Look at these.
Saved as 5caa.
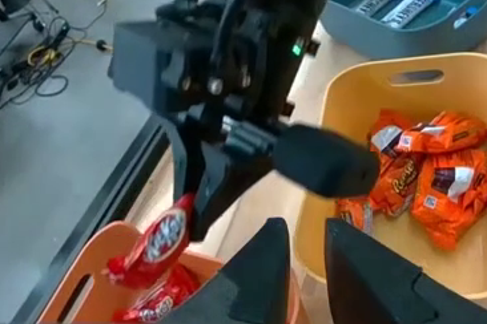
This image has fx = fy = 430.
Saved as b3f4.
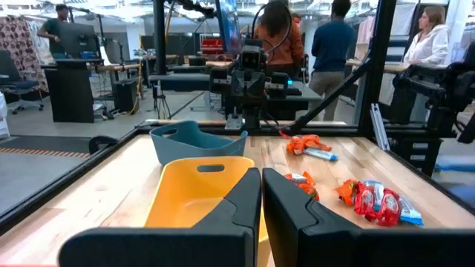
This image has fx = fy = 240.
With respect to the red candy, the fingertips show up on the left side of the frame.
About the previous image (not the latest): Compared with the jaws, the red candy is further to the left in the image.
